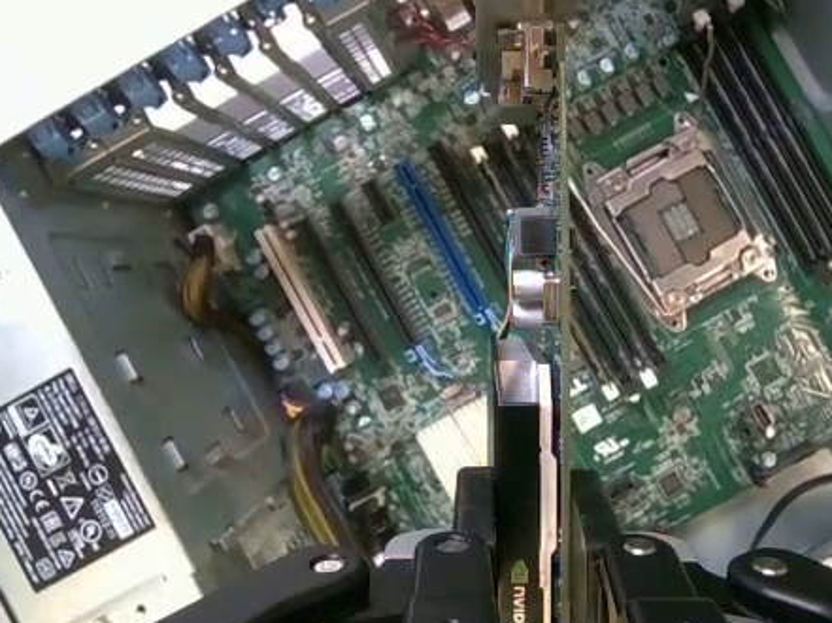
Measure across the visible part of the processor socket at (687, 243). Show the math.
True span ~ 8.3 cm
Edges: (638, 155), (715, 292)
Span in the image = sqrt((715 - 638)**2 + (292 - 155)**2) = 157 px
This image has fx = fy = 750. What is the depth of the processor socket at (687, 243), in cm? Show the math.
Depth = focal length * true span / span in the image = 750 * 8.3 / 157 = 39.6 cm
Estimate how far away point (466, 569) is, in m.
0.11
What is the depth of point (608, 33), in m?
0.40
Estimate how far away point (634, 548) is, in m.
0.12
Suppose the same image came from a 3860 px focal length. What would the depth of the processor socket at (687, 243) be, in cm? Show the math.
Depth = focal length * true span / span in the image = 3860 * 8.3 / 157 = 204.1 cm
